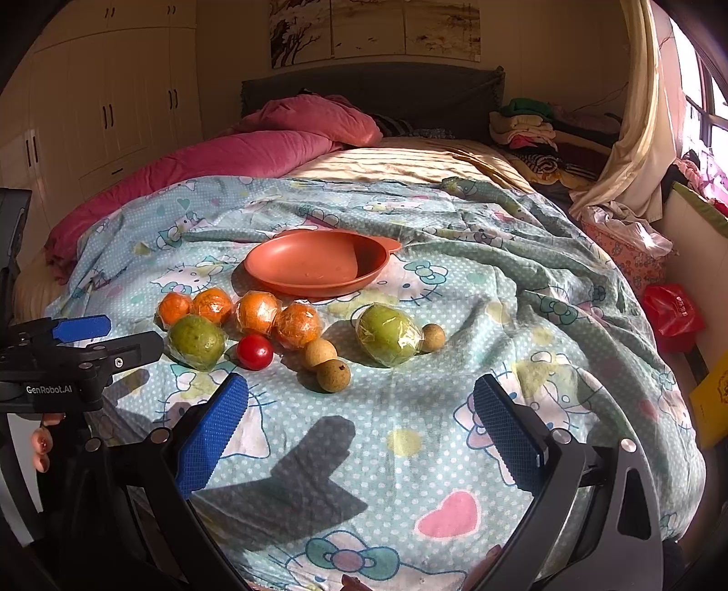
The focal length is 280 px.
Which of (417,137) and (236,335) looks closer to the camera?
(236,335)

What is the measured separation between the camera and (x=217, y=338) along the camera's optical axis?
20.8 cm

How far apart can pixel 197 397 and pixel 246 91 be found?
2.606 m

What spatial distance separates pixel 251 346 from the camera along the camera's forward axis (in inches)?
8.05

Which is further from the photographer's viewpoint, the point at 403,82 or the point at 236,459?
the point at 403,82

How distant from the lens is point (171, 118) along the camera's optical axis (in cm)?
176.6

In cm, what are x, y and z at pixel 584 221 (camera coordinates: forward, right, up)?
(102.1, 112.4, 39.3)

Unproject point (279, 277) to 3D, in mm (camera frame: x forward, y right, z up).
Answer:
(297, -89, 25)

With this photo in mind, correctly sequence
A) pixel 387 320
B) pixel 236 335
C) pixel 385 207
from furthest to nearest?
pixel 385 207 → pixel 236 335 → pixel 387 320

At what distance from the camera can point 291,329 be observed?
0.683 ft

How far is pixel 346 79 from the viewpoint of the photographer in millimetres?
1588

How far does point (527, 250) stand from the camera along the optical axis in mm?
281

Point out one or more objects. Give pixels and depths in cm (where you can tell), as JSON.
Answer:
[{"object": "large wrapped green fruit", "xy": [197, 341], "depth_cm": 19.6}, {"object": "red bag", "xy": [674, 314]}, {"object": "red tomato", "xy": [255, 353], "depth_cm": 20.2}, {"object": "empty orange-brown plate", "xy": [319, 264], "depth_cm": 31.8}, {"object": "curtain", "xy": [637, 137]}]

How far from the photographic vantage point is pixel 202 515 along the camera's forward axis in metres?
0.112

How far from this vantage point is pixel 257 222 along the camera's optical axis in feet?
1.317

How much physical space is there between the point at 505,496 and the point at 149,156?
291.4cm

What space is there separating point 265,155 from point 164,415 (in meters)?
0.694

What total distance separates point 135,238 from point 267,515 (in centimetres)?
44.9
